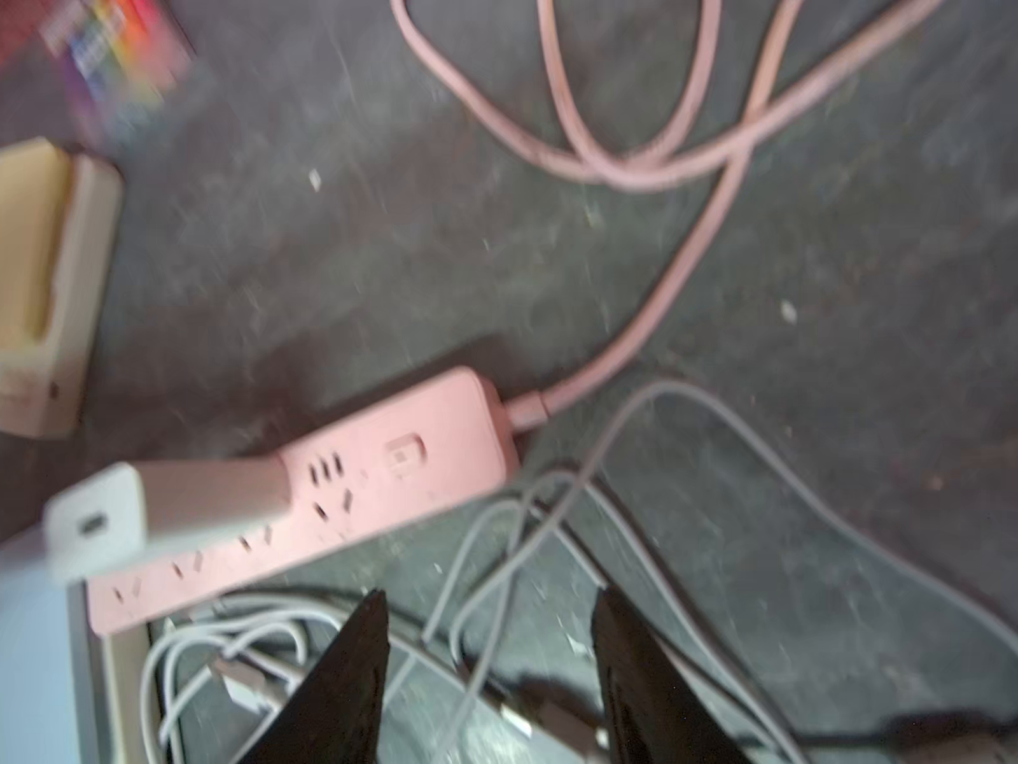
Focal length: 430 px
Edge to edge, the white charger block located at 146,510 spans 2.9 cm.
